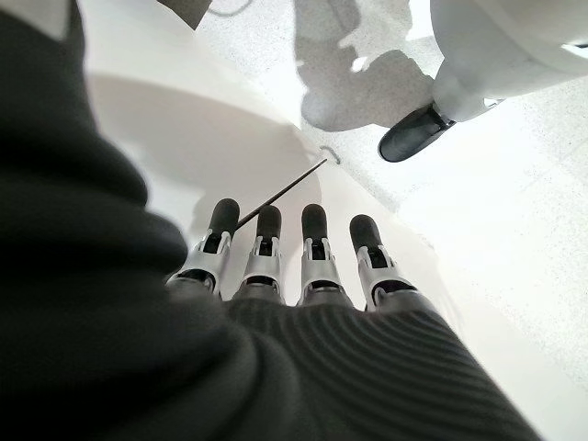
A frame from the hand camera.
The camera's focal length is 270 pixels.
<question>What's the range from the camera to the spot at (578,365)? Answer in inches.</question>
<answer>19.7 in</answer>
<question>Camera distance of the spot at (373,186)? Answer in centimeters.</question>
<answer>53.4 cm</answer>
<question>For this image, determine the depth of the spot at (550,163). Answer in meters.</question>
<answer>0.446 m</answer>
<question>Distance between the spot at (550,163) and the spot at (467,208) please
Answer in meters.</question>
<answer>0.138 m</answer>
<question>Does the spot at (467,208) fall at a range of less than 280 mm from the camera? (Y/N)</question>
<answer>N</answer>
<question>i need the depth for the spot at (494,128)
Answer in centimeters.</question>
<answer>45.7 cm</answer>
